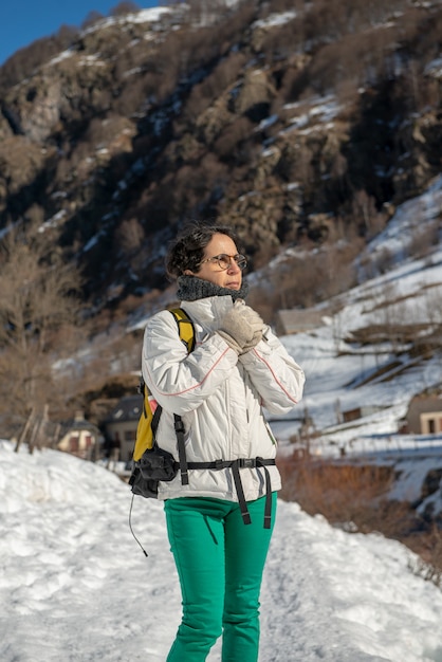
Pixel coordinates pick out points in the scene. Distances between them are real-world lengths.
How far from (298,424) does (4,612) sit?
3970 cm

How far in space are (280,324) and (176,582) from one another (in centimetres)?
6132

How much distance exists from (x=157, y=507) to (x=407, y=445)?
2569cm

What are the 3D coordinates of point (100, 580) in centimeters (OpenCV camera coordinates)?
(-95, 197, 587)

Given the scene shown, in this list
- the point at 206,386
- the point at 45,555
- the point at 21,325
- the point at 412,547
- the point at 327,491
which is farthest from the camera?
the point at 327,491

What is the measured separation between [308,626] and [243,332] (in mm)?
2748

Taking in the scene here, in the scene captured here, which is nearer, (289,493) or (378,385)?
(289,493)

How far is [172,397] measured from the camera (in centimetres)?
262

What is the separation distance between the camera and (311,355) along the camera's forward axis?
56.2m

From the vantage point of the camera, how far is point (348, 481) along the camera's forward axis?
28.9m

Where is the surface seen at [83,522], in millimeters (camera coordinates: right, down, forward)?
(-1502, 2090, 8078)

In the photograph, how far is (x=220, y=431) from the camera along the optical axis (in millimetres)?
2719

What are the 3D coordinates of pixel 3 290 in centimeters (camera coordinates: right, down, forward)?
(-701, -131, 2394)

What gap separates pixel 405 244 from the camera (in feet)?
257

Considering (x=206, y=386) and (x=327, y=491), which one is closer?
(x=206, y=386)

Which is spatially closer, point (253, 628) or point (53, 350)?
point (253, 628)

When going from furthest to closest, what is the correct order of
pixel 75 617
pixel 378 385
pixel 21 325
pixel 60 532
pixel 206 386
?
pixel 378 385 → pixel 21 325 → pixel 60 532 → pixel 75 617 → pixel 206 386

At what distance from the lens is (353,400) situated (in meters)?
45.4

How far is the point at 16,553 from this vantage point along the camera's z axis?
6.08 meters

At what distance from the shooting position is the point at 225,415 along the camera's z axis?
2.74 m

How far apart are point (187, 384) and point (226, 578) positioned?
778 millimetres

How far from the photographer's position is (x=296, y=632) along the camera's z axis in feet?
15.0

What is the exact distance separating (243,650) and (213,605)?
0.26 meters
